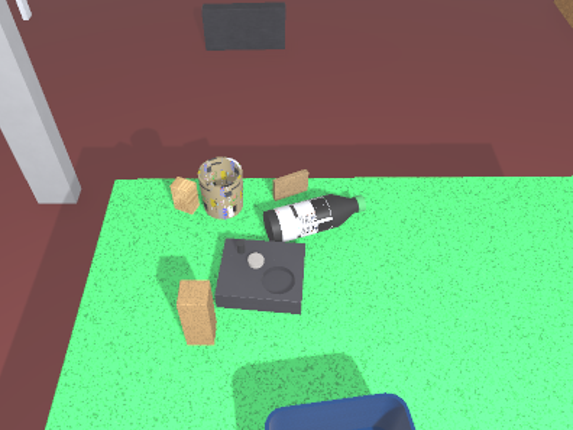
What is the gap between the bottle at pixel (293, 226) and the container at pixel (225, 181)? about 54 mm
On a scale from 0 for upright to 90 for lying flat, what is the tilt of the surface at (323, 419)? about 0 degrees
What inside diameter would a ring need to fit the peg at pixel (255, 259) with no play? about 26 mm
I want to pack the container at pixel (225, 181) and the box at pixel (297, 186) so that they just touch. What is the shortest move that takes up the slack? about 54 mm
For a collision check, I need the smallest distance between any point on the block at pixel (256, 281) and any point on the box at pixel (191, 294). about 26 mm
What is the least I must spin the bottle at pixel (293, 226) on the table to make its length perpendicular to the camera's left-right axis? about 69 degrees
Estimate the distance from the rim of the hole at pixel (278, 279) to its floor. about 11 mm
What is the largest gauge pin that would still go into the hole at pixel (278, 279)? about 52 mm
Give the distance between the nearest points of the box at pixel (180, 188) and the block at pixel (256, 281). about 106 mm
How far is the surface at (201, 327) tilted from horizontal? about 90 degrees
